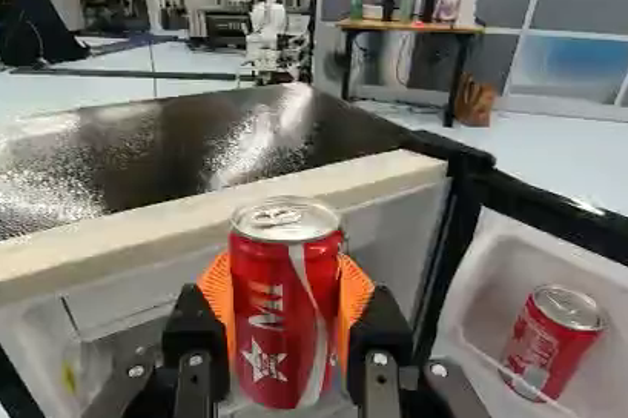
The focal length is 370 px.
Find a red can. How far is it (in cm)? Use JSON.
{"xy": [284, 240], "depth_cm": 17.0}
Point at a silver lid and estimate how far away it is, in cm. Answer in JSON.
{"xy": [564, 305], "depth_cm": 31.7}
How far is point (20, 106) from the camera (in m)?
3.215
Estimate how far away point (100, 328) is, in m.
0.341
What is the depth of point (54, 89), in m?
3.728
